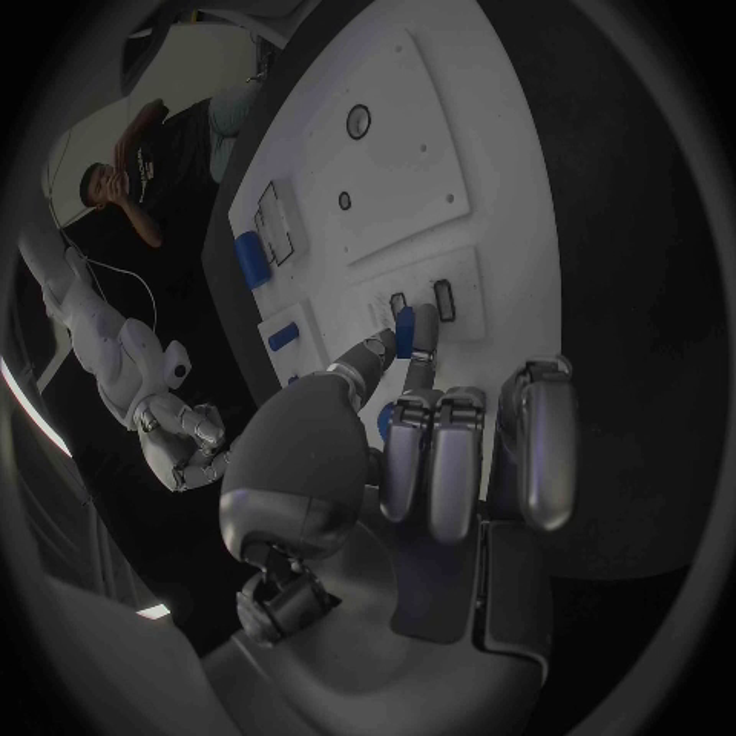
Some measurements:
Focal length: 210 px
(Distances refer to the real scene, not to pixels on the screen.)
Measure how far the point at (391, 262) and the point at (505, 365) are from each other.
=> 10.3 centimeters
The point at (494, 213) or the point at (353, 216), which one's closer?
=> the point at (494, 213)
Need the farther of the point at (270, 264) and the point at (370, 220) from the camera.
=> the point at (270, 264)
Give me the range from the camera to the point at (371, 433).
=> 25.9 centimeters
